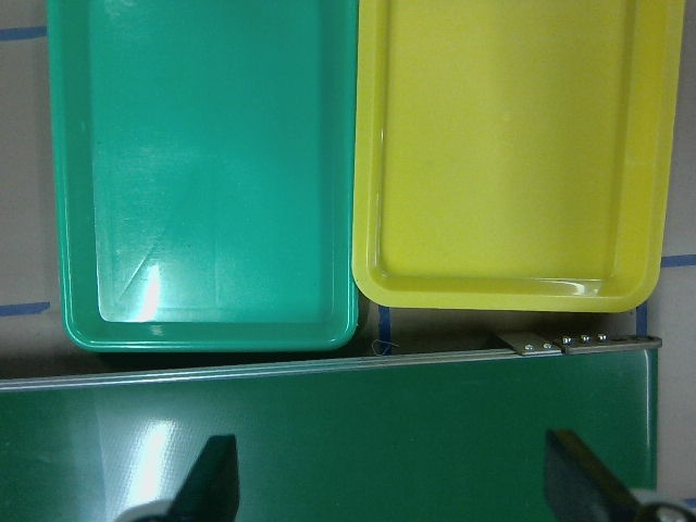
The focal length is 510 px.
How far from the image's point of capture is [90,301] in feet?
1.455

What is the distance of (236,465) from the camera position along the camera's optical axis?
0.148m

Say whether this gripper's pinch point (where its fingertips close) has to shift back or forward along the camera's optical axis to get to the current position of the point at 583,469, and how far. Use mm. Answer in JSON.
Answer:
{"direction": "back", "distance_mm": 39}

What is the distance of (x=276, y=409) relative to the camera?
1.292ft

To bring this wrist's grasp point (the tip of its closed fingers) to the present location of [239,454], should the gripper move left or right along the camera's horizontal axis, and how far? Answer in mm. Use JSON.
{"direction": "left", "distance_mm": 98}

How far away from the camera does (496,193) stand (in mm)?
449

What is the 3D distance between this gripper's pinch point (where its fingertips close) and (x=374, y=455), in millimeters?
258

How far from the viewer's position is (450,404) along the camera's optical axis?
397 mm

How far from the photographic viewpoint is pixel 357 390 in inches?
15.51

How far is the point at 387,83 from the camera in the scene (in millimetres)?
434

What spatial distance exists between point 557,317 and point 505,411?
11.7 centimetres

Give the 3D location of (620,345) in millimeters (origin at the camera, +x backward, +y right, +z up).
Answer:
(-397, 214, -65)

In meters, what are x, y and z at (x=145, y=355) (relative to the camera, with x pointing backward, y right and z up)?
(-0.455, -0.184, -0.083)

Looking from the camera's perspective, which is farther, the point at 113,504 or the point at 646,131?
the point at 646,131

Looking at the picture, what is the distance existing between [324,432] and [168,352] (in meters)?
0.163

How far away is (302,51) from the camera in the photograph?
1.411 ft

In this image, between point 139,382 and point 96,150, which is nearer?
point 139,382

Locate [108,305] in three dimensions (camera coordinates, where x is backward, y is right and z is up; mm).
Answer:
(-451, -216, -38)

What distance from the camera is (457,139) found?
0.442 metres

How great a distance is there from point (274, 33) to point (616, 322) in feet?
1.314

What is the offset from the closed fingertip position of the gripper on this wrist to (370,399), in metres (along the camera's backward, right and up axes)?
(-0.235, 0.004, -0.049)

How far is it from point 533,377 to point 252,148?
300 millimetres

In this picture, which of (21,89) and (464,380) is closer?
(464,380)

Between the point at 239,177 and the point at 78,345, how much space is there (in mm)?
199

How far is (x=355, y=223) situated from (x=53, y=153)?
25.5cm
